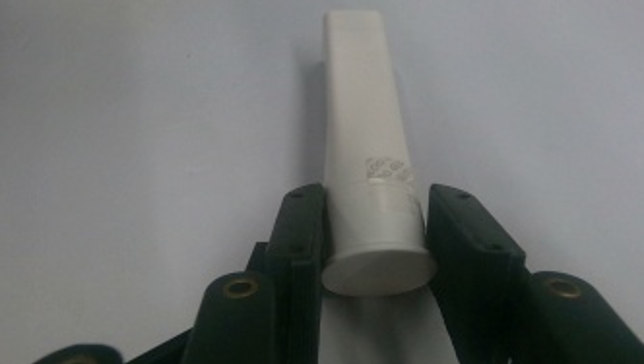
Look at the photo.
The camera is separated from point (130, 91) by 6 in.
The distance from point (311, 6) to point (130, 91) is 3 in.
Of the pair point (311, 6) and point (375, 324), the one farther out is point (311, 6).
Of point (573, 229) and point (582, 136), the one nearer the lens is point (573, 229).
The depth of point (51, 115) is 5 in.
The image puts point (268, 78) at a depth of 6 in.
